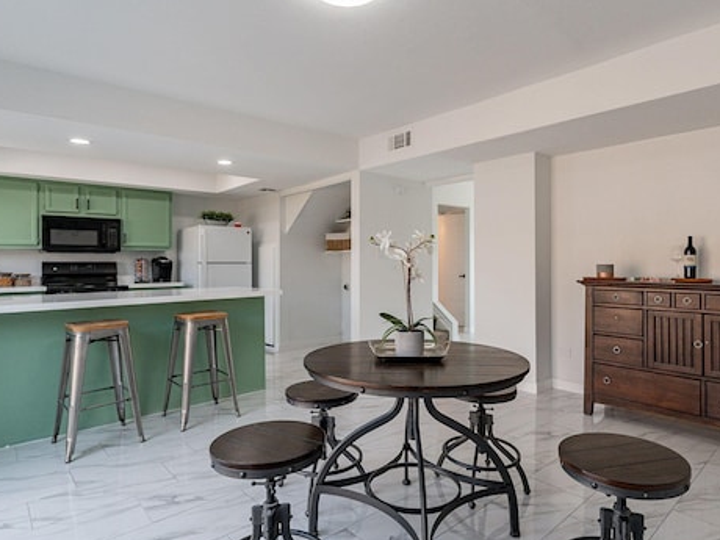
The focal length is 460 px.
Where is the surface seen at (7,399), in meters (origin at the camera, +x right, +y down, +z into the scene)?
(-2.24, 0.83, 3.02)

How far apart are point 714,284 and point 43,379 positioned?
4448 millimetres

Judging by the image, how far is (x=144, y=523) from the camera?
2118mm

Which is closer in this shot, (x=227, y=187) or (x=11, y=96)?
(x=11, y=96)

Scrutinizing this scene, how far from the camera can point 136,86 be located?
341cm

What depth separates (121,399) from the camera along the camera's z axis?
3.26m

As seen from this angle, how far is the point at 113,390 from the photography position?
347 cm

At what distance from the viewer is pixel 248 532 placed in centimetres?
204

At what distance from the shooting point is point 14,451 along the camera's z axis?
2964 millimetres

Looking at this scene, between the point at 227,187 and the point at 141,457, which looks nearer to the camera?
the point at 141,457

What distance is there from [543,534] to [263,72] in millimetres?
3101

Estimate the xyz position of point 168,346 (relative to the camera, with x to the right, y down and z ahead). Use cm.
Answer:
(-153, 61, 374)

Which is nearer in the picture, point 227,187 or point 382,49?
point 382,49

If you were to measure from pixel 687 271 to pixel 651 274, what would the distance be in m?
0.41

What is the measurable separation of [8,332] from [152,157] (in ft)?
6.63

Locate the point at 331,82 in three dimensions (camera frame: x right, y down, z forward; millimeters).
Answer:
(-202, -1343, 3274)

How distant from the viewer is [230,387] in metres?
3.69

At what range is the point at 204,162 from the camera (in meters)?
4.62

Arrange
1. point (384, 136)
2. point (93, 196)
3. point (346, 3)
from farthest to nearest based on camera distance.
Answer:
1. point (93, 196)
2. point (384, 136)
3. point (346, 3)

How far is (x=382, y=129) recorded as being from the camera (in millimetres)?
4423

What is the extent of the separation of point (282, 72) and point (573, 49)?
1862mm

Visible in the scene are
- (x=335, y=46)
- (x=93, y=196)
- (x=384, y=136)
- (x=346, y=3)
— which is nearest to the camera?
(x=346, y=3)

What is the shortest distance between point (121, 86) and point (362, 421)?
3009 millimetres
